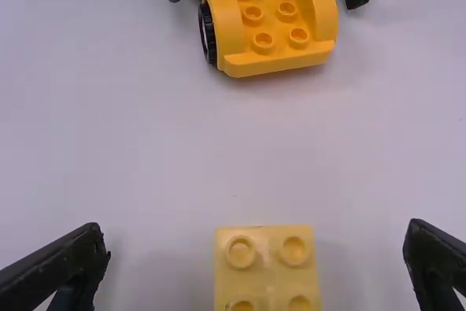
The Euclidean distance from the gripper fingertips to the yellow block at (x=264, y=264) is 0.8 centimetres.
